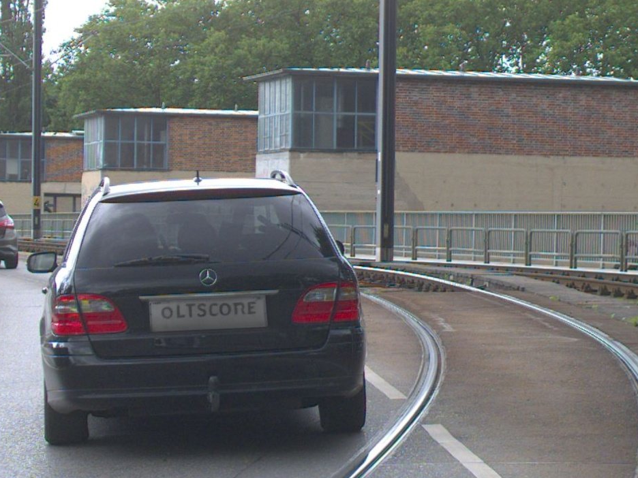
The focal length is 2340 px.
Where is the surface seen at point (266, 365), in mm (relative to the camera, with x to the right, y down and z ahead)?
(-252, 608, 11332)

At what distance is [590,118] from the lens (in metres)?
73.7

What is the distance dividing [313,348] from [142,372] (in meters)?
0.82

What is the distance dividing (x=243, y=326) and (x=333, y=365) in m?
0.49

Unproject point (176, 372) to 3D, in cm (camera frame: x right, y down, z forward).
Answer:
(-67, 63, 1113)

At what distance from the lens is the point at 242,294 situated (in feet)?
36.7

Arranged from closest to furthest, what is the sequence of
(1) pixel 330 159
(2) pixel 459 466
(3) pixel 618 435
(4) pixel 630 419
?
1. (2) pixel 459 466
2. (3) pixel 618 435
3. (4) pixel 630 419
4. (1) pixel 330 159

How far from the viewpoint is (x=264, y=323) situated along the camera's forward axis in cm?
1112

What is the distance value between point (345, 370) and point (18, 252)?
37.0 meters

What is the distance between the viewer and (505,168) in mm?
72817

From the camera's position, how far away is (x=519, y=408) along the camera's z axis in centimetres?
1551

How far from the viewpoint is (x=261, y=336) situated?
11243mm

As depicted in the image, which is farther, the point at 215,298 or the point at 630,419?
the point at 630,419

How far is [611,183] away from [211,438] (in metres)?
63.5

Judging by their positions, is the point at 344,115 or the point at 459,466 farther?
the point at 344,115

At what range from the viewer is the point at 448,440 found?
13896mm

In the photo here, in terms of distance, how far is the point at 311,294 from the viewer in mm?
11182

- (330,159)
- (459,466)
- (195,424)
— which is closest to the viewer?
(195,424)

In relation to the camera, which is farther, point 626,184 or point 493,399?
point 626,184

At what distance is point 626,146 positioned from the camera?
2914 inches

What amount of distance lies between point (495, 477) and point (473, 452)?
1145mm

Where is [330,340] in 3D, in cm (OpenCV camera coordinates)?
(6, 49, 1132)

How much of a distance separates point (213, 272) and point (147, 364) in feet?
1.77
